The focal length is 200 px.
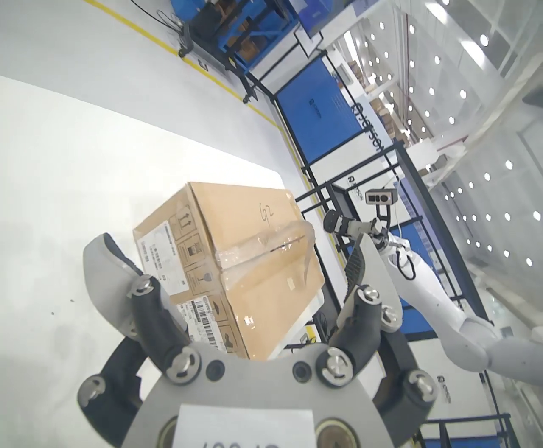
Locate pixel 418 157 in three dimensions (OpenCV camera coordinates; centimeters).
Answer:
(324.6, -142.9, 398.1)

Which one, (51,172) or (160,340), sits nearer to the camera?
(160,340)

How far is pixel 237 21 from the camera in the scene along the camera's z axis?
2249mm

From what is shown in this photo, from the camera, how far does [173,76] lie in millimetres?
1710

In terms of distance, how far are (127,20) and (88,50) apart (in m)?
0.75

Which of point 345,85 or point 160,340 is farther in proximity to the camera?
point 345,85

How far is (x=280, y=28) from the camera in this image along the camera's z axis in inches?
101.01

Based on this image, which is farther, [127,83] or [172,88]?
[172,88]

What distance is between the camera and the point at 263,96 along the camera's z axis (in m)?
3.44

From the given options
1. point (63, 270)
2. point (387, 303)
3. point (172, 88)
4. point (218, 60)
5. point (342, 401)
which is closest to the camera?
point (342, 401)

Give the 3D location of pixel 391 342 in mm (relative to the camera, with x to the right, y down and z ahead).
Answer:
(52, 45, 77)

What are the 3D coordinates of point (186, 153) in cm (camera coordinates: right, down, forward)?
(-18.3, -18.6, 50.6)

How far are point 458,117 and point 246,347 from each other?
230.68 inches

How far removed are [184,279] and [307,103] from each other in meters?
3.87

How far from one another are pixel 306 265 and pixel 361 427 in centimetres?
37.6

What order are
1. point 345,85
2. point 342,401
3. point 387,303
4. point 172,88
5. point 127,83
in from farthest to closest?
point 345,85
point 172,88
point 127,83
point 387,303
point 342,401

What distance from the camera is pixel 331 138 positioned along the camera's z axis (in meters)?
3.16

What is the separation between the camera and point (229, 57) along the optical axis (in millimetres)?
2468

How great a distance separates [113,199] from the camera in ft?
1.08

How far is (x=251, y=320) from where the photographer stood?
0.812ft

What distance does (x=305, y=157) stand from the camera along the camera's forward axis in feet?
11.25

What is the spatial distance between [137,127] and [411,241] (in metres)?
3.19
